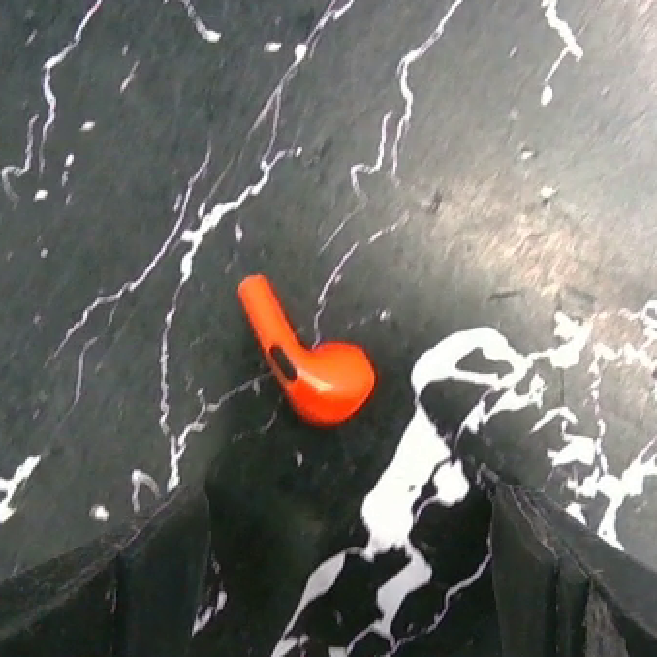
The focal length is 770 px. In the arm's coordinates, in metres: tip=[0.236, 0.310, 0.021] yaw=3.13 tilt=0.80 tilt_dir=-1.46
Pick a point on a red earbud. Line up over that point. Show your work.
Red earbud: pixel (326, 378)
Where the gripper would land: (354, 494)
Gap right in the image ≈ -0.003 m
Gap up in the image ≈ 0.024 m
Image right, in the arm's axes = (cos(yaw), sin(yaw)) = (cos(3.13), sin(3.13)) = (-1.000, 0.012)
Image up, in the arm's axes = (-sin(yaw), cos(yaw)) = (-0.012, -1.000)
Move = gap right × image right + gap up × image up = -0.003 × (-1.000, 0.012) + 0.024 × (-0.012, -1.000) = (0.003, -0.024) m
Target = tip + move = (0.236, 0.310) + (0.003, -0.024) = (0.239, 0.286) m
Length of the move = √(0.003² + (-0.024)²) = 0.024 m
Already lined up (within 0.02 m)? 0.024 ≥ 0.02, so no
